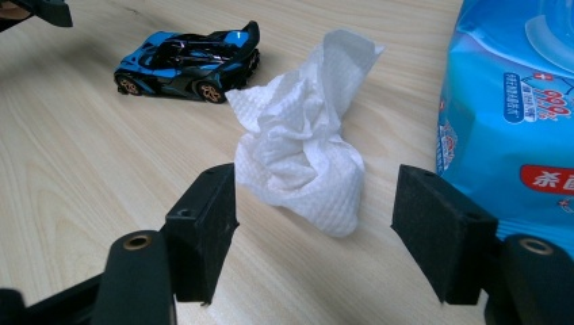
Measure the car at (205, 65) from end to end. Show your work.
Actual span ≈ 12.9 cm
Opposite edges: (114, 76), (259, 59)
Span in pixels = √((259 - 114)² + (76 - 59)²) = 146 px
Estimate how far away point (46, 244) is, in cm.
18.9
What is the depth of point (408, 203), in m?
0.09
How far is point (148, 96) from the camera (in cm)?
26.6
